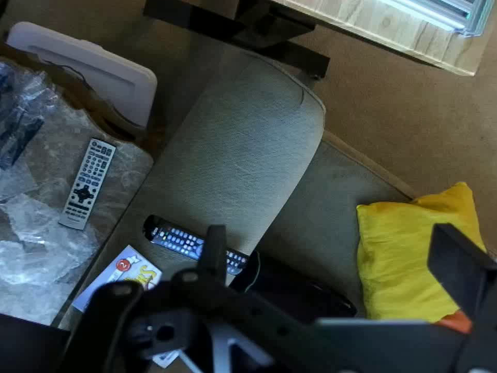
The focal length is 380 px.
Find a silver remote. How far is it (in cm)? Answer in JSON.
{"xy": [88, 184], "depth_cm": 78.0}
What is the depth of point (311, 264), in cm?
111.1
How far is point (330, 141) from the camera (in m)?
1.06
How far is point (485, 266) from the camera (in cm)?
12.5
